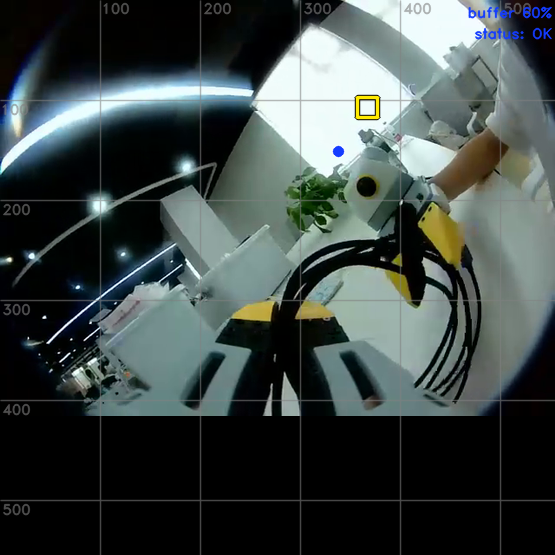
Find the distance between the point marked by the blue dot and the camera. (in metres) about 2.33m
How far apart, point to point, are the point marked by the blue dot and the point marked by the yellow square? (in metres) about 0.75m
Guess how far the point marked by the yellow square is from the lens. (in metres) about 1.87m
